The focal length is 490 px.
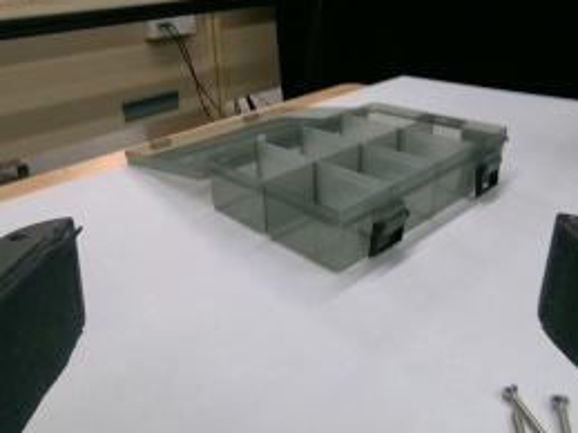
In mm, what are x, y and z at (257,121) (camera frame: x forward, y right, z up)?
(543, -36, 107)

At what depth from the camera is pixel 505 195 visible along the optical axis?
1.207 feet

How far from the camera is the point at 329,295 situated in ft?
0.870

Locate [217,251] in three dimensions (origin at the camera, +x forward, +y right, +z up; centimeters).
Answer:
(31.0, -4.6, -2.2)

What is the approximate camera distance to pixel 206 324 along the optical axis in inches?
9.68

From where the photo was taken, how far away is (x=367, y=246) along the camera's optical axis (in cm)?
28.6

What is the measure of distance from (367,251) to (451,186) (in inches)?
3.72

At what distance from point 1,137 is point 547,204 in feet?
4.478

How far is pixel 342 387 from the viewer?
0.209 metres

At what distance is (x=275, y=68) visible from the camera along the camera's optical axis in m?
1.800

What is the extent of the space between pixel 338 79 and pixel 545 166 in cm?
112.1

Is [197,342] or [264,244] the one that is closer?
[197,342]

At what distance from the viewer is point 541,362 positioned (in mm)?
219

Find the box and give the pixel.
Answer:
[355, 186]

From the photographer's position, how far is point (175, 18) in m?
1.481

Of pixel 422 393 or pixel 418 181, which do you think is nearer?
pixel 422 393

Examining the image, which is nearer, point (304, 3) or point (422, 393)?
point (422, 393)

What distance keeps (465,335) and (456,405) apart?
0.044m
